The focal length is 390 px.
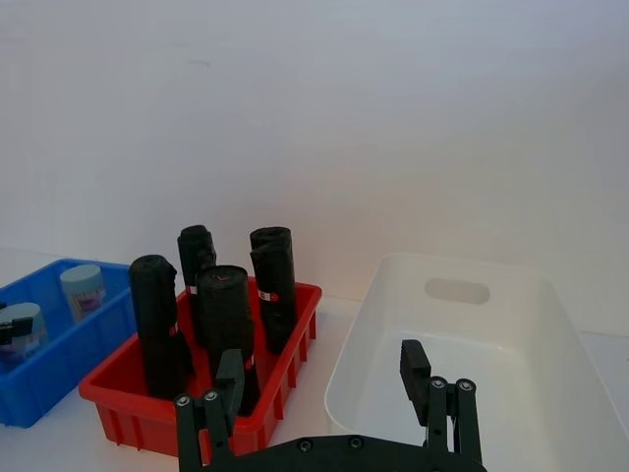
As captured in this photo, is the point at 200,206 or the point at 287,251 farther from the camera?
the point at 200,206

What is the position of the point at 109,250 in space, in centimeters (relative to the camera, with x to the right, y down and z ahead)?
(-38.5, 2.6, 73.0)

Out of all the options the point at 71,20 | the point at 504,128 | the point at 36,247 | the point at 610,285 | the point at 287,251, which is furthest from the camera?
the point at 36,247

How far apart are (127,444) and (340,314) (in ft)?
1.041

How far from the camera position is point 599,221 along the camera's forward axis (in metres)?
0.479

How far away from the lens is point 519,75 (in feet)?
1.462

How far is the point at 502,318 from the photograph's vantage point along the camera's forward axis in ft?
1.574

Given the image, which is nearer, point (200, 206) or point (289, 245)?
point (289, 245)

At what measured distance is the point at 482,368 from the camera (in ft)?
1.510

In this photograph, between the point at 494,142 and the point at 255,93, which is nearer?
the point at 494,142

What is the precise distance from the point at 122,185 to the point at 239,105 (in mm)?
266

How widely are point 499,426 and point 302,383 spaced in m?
0.211

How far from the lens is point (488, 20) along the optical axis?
1.426 feet

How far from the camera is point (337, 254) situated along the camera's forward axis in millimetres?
599

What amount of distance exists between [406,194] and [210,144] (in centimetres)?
30.1

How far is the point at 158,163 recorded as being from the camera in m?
0.626

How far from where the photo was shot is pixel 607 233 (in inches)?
18.92

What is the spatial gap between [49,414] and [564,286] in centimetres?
64.4

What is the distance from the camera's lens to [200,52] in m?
0.541

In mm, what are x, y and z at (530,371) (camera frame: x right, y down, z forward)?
(248, 154, 437)

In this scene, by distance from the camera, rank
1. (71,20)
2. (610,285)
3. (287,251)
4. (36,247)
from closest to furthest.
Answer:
(287,251)
(610,285)
(71,20)
(36,247)

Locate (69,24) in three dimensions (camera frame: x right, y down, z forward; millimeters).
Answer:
(-367, -320, 578)

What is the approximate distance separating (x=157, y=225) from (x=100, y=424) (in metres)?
0.355
